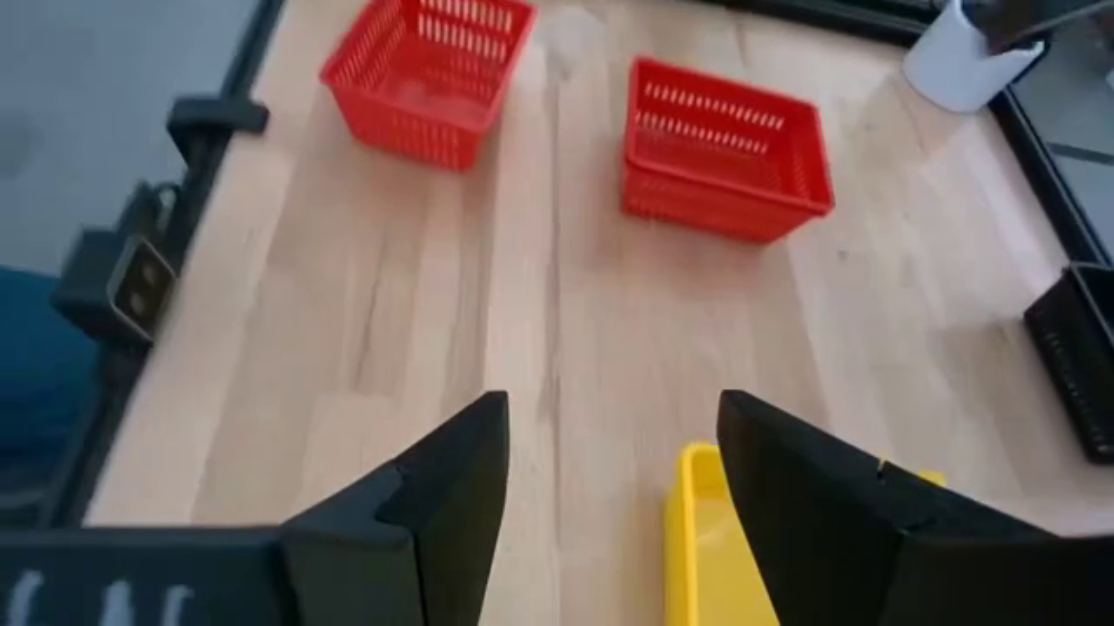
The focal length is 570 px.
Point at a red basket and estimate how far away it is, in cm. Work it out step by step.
Position in the image: (724, 141)
Edge pixels: (627, 133), (829, 179)
Size in pixels = √((829 - 627)² + (179 - 133)²) = 207 px
Actual size ≈ 15.9 cm
Distance = focal length · actual size / size in pixels = 570 · 15.9 / 207 = 43.8 cm
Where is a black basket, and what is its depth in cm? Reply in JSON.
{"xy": [1069, 319], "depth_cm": 41.9}
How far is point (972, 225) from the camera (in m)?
0.51
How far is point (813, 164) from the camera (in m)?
0.42
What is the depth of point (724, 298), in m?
0.41
